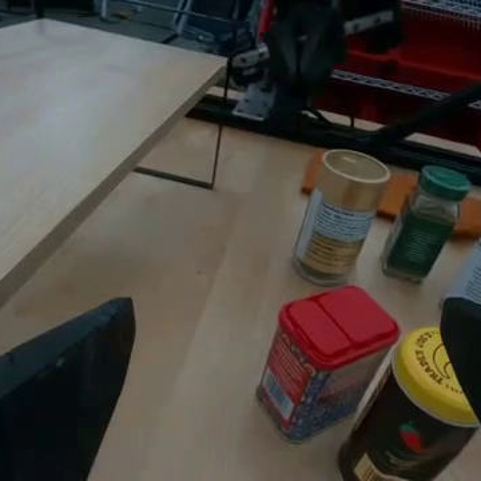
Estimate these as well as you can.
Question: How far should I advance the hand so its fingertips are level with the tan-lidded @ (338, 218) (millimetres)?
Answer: About 248 mm.

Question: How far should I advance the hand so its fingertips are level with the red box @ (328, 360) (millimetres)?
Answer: About 97 mm.

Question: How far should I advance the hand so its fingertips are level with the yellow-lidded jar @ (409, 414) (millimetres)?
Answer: About 66 mm.

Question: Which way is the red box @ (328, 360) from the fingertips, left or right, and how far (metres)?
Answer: Right: 0.03 m.

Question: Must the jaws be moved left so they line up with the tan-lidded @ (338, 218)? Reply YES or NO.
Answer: NO.

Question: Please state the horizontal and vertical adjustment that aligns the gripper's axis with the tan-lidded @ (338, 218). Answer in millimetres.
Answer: Right: 61 mm, down: 46 mm.

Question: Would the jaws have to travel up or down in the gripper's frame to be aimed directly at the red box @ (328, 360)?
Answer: Down.

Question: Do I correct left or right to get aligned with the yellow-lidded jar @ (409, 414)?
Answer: Right.

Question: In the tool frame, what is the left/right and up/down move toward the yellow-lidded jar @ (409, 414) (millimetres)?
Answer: Right: 63 mm, down: 88 mm.

